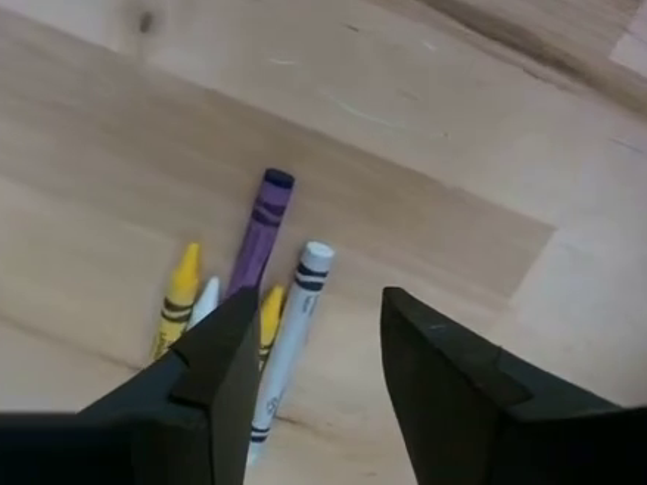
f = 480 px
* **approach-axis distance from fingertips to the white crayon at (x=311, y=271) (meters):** 0.03
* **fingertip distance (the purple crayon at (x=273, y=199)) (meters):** 0.04
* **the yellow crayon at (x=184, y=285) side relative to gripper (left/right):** left
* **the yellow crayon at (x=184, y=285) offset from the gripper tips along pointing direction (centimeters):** 3
